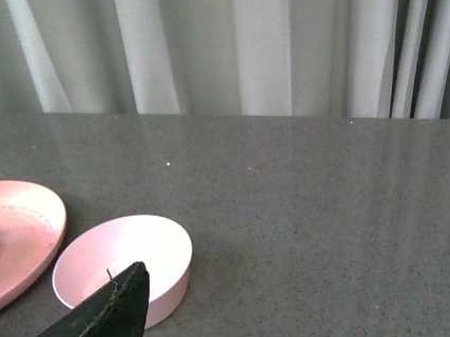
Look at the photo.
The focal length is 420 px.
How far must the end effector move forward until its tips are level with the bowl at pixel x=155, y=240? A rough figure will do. 26 centimeters
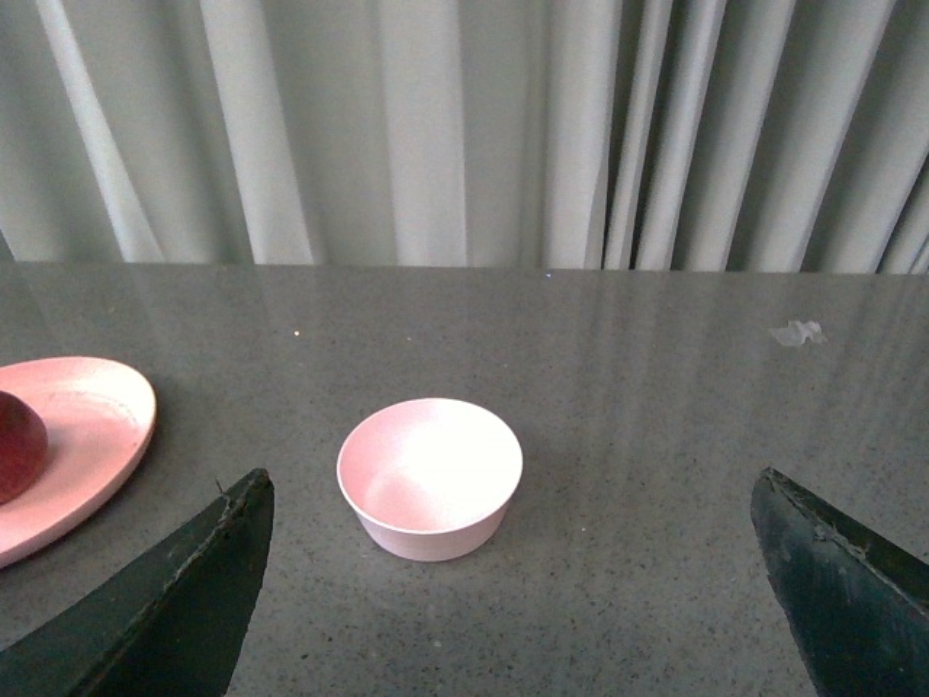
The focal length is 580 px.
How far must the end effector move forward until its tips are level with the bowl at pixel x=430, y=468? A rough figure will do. 25 centimeters
